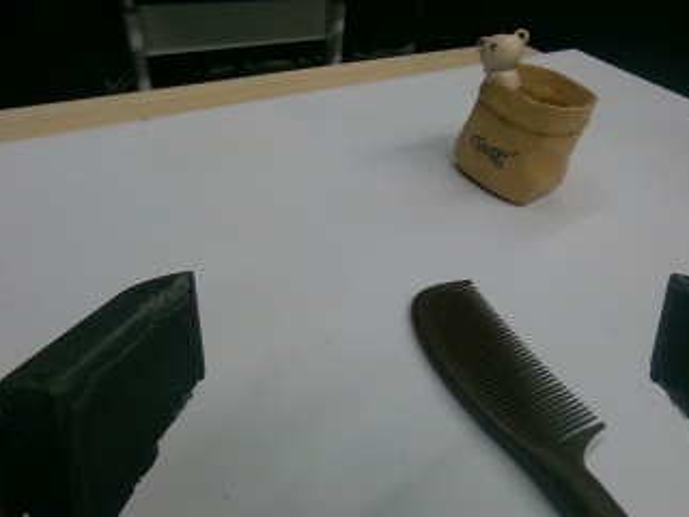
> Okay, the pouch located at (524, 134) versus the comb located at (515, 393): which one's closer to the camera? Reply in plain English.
It's the comb.
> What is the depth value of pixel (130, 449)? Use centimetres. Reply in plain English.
Close to 6.9 cm.
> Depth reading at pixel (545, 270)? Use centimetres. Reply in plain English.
Depth: 28.7 cm.
